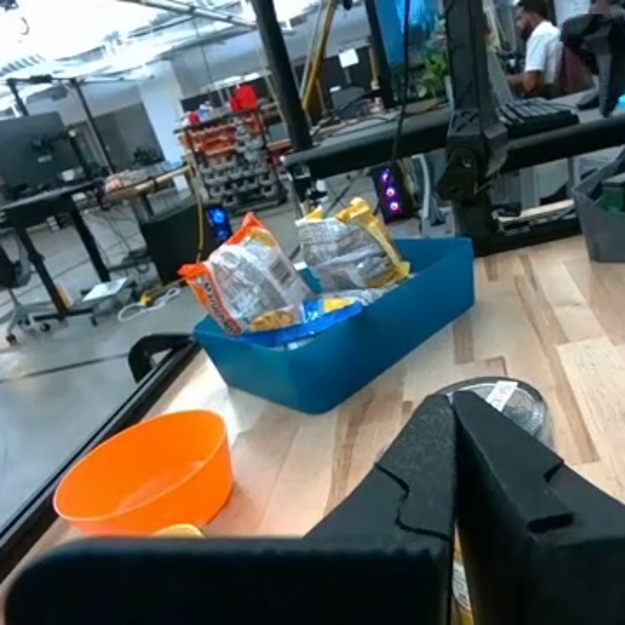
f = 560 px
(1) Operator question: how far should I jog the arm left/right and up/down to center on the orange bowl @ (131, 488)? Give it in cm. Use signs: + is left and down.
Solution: 21.3, 21.3
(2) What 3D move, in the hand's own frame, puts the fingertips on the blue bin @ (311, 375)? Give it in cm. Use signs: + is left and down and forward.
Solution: 8.1, 14.8, 32.4
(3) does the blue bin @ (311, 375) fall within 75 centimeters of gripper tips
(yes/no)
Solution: yes
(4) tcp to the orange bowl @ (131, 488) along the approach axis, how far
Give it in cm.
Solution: 25.9
